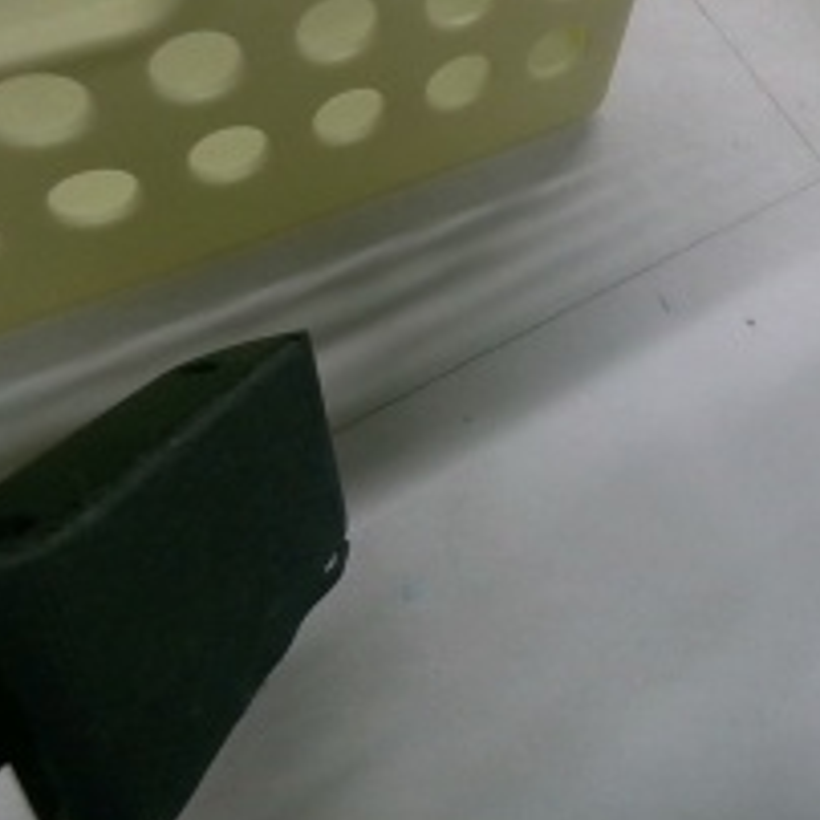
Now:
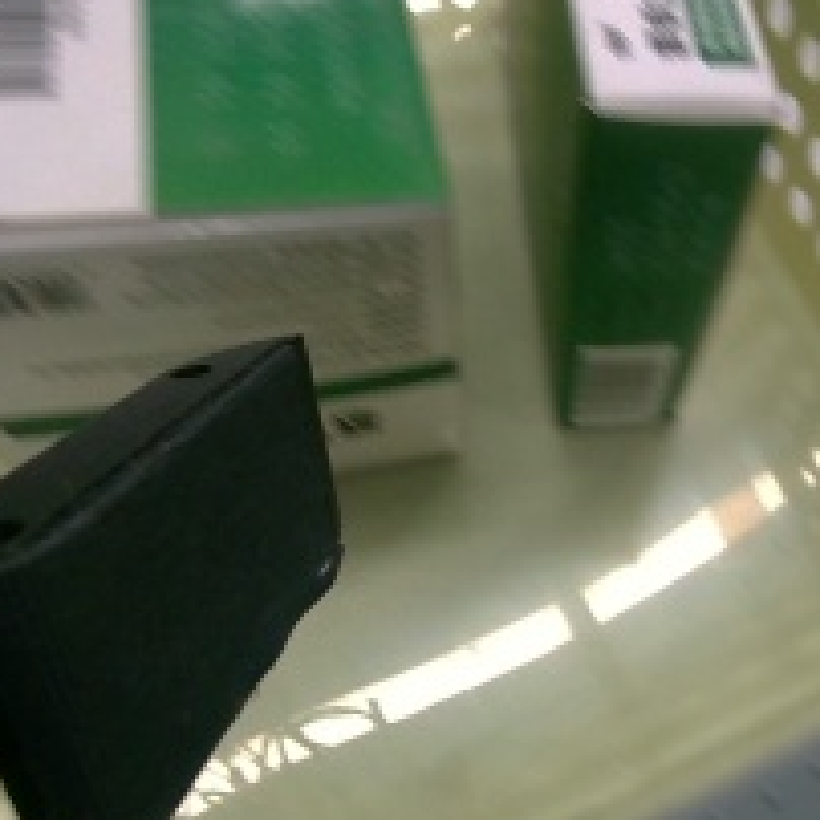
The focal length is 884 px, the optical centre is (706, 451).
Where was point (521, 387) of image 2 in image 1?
out of view
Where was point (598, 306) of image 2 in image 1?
out of view
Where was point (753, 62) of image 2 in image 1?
out of view
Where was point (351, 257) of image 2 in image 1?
out of view
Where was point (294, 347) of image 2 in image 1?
on the gripper
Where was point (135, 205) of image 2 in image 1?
out of view
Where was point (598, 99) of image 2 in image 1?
out of view
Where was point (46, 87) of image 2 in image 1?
out of view
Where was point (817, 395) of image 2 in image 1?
out of view
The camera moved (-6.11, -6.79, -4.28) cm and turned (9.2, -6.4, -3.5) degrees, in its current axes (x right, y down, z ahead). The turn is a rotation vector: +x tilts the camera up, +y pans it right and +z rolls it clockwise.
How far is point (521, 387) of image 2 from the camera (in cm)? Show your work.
Same point in image 1: out of view, so can't triangulate
Depth by eye ≈ 20.1 cm
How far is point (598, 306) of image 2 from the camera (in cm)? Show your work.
Same point in image 1: out of view, so can't triangulate
Depth by eye ≈ 15.8 cm
